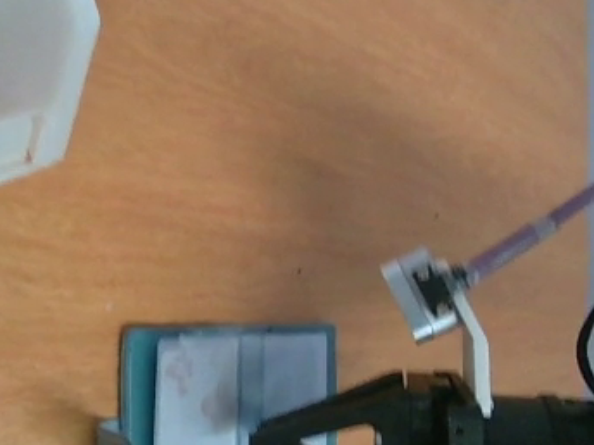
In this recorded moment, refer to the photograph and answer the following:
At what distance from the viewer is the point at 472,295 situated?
1.897 ft

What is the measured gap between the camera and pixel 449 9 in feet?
1.896

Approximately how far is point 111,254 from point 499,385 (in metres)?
0.423

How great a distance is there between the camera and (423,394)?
0.302m

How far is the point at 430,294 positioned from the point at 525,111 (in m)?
0.432

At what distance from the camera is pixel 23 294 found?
10.43 inches

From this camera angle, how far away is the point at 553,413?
305mm

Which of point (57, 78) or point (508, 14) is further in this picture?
point (508, 14)

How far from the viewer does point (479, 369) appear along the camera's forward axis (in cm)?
30.2

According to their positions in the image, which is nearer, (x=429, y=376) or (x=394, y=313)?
(x=429, y=376)

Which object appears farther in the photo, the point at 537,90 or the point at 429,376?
the point at 537,90

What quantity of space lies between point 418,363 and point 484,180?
0.611 ft

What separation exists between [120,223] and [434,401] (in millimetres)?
162

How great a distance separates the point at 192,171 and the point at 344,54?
0.164 meters

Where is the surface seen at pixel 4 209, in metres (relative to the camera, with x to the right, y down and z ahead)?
(-0.118, -0.006, 0.261)

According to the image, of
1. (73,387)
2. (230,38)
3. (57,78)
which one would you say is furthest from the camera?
(230,38)

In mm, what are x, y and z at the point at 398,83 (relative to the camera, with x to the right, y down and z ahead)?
(71, -100, 508)

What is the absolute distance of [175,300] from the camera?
1.079ft

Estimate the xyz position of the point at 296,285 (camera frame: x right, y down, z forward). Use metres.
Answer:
(-0.001, 0.037, 0.402)

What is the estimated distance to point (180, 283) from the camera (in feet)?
1.089

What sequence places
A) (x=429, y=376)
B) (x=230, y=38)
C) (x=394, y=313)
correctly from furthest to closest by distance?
(x=394, y=313), (x=230, y=38), (x=429, y=376)

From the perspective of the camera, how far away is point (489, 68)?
2.069 feet

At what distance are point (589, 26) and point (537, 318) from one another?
40.1 cm
